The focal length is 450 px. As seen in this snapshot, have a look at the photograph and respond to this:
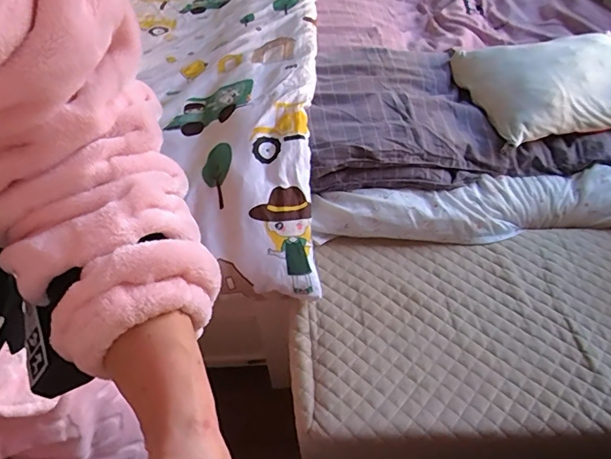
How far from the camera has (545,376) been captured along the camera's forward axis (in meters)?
0.663

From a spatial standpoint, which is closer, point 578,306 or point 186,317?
point 186,317

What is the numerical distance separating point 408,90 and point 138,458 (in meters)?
0.822

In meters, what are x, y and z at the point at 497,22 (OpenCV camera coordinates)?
(0.508, -0.546, 1.195)

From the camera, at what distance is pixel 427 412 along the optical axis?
638 mm

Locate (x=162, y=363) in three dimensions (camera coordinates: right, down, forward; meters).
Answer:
(-0.072, 0.067, 0.229)

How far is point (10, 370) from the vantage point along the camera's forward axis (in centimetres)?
40.7

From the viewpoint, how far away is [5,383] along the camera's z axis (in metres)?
0.405

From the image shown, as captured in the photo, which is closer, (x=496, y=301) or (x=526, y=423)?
(x=526, y=423)

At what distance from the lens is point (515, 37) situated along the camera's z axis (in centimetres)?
114.8

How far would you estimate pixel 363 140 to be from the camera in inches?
33.51

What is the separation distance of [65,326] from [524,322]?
0.685 m

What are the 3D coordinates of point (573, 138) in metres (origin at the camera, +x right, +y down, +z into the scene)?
(0.521, -0.176, 0.876)

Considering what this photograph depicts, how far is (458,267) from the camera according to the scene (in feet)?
2.639

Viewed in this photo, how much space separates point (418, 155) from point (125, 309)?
2.290 feet

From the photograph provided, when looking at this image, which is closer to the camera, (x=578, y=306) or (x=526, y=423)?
(x=526, y=423)

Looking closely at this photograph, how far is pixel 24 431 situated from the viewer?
19.17 inches

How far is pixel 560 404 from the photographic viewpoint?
0.633 meters

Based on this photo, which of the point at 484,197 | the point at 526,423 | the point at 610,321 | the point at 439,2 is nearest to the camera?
the point at 526,423

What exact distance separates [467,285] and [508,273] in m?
0.075

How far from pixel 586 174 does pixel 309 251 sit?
55.6 cm

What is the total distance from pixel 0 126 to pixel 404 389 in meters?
0.599

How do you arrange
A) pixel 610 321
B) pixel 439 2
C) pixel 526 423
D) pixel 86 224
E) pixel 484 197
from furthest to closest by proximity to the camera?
pixel 439 2, pixel 484 197, pixel 610 321, pixel 526 423, pixel 86 224
